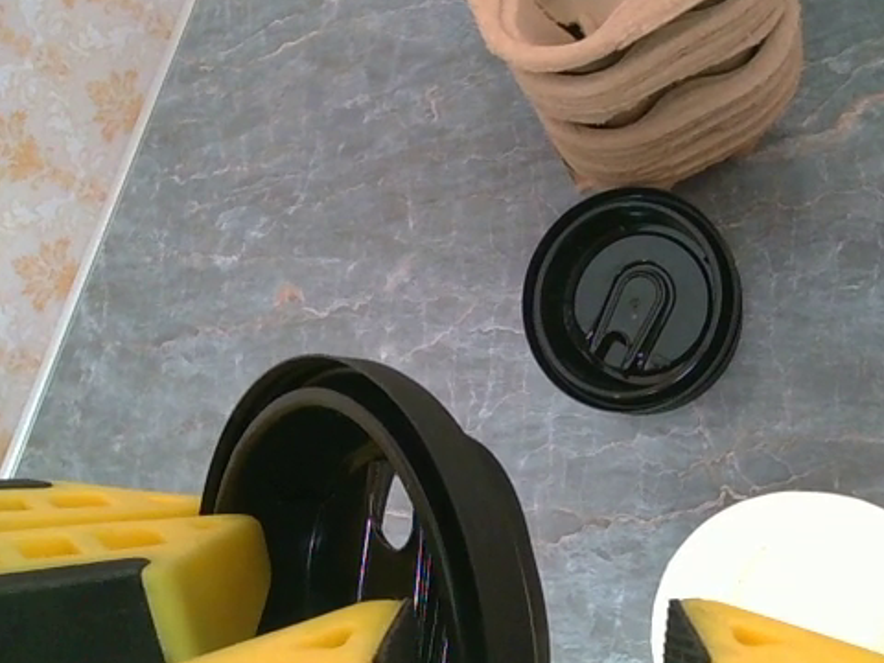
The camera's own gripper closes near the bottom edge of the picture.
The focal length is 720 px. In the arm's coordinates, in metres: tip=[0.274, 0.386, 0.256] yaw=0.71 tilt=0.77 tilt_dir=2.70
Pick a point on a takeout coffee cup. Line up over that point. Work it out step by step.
Takeout coffee cup: at (807, 558)
Spot straight below the gripper: (540, 631)
Offset right in the picture ≈ 0.029 m
Offset up in the picture ≈ 0.005 m
Picture right, in the arm's axes = (cos(yaw), sin(yaw)) = (cos(0.71), sin(0.71)) = (0.758, 0.652)
Picture up, in the arm's axes = (-sin(yaw), cos(yaw)) = (-0.652, 0.758)
Move = offset right × picture right + offset up × picture up = 0.029 × (0.758, 0.652) + 0.005 × (-0.652, 0.758) = (0.019, 0.023) m
Goal = tip + move = (0.274, 0.386) + (0.019, 0.023) = (0.293, 0.409) m
Distance to move = √(0.019² + 0.023²) = 0.030 m
Already lined up (within 0.02 m)? 0.030 ≥ 0.02, so no
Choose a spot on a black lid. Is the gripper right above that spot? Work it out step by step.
Black lid: at (477, 525)
Spot straight below the gripper: (540, 631)
Offset right in the picture ≈ -0.006 m
Offset up in the picture ≈ 0.013 m
Picture right, in the arm's axes = (cos(yaw), sin(yaw)) = (cos(0.71), sin(0.71)) = (0.758, 0.652)
Picture up, in the arm's axes = (-sin(yaw), cos(yaw)) = (-0.652, 0.758)
Move = offset right × picture right + offset up × picture up = -0.006 × (0.758, 0.652) + 0.013 × (-0.652, 0.758) = (-0.013, 0.006) m
Goal = tip + move = (0.274, 0.386) + (-0.013, 0.006) = (0.261, 0.392) m
Distance to move = √((-0.013)² + 0.006²) = 0.014 m
Lined up (within 0.02 m)? 0.014 < 0.02, so yes
